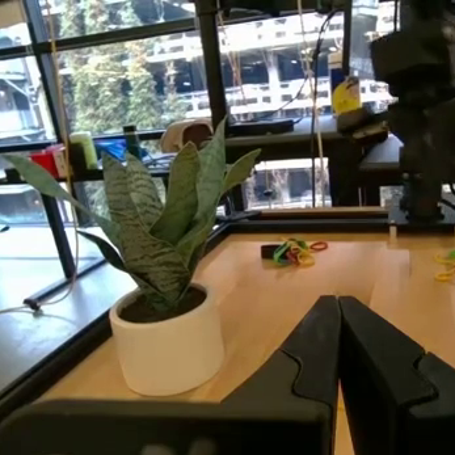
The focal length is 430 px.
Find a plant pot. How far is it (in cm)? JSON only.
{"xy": [171, 349], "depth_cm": 37.3}
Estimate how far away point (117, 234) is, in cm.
35.8
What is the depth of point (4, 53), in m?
3.651
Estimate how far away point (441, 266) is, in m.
0.591
